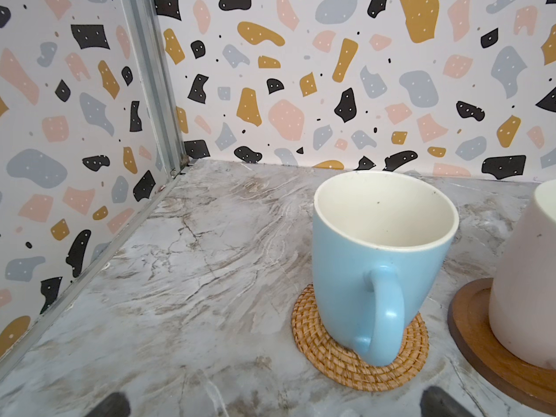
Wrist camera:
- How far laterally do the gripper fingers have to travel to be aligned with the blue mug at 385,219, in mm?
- right by 87 mm
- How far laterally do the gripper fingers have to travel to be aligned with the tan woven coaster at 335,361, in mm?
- right by 48 mm
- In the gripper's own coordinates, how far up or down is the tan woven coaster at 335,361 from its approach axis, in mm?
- down by 85 mm
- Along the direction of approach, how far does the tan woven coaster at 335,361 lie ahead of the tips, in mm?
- about 97 mm
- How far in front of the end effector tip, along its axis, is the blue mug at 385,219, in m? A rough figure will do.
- about 0.14 m
